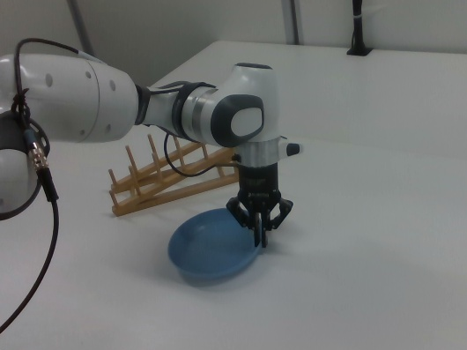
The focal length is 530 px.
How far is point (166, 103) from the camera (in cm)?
90.4
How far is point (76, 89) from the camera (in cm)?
64.1
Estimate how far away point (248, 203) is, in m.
1.011
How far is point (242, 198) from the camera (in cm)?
102.0
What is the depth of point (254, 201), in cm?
101.7
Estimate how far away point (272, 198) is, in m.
1.008
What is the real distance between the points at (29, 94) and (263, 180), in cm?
46.1
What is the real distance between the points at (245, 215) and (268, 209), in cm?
6.0
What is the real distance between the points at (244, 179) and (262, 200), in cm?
5.8
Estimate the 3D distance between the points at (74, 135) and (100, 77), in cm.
8.0
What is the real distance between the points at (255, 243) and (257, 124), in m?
0.269
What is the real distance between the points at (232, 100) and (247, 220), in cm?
28.3
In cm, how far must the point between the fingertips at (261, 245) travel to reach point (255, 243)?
1.6
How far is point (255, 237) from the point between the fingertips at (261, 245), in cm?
2.7
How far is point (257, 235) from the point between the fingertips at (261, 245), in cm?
2.7
